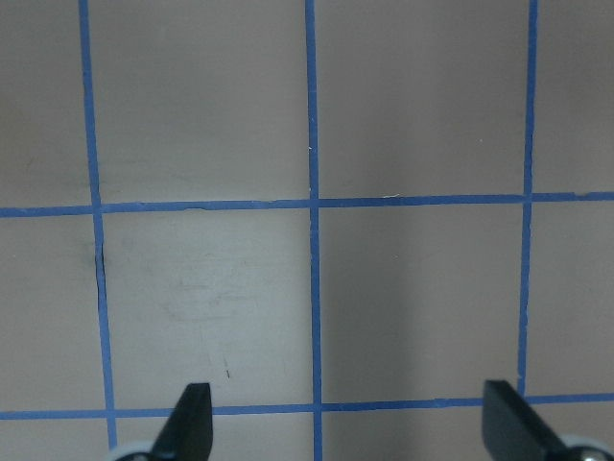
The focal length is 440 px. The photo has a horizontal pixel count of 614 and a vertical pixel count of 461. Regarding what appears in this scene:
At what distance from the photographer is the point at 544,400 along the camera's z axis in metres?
0.526

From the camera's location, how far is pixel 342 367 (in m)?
0.516

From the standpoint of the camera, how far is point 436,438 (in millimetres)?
527

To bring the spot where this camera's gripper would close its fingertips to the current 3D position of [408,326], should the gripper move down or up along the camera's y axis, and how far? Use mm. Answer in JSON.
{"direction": "down", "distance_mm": 53}

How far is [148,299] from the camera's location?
0.504 meters

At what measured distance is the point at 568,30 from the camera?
48.4 centimetres

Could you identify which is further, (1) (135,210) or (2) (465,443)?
(2) (465,443)

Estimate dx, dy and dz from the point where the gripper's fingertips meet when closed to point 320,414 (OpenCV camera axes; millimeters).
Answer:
(-1, 159, 361)

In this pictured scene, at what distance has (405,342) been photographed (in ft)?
1.690

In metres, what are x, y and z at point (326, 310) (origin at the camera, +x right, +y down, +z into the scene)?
(0.018, 0.093, 0.509)

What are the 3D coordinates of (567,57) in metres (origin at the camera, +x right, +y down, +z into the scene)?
(0.282, -0.190, 0.487)

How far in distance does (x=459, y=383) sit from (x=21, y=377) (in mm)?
508

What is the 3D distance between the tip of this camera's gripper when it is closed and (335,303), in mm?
350

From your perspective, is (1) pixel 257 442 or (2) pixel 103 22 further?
(1) pixel 257 442

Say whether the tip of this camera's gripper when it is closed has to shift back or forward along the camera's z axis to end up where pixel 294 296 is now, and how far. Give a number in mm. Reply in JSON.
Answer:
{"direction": "forward", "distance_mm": 346}

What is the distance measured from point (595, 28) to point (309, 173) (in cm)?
35.2

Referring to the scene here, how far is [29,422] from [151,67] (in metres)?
0.430

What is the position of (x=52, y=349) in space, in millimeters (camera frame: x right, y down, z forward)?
(-297, 137, 507)

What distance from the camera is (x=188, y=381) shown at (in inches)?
20.26

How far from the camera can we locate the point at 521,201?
1.646 ft

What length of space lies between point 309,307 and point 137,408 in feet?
0.764

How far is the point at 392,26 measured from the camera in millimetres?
480

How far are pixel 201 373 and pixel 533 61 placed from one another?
51.1 cm

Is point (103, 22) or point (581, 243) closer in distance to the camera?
point (103, 22)

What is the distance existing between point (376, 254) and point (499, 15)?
29.2 cm
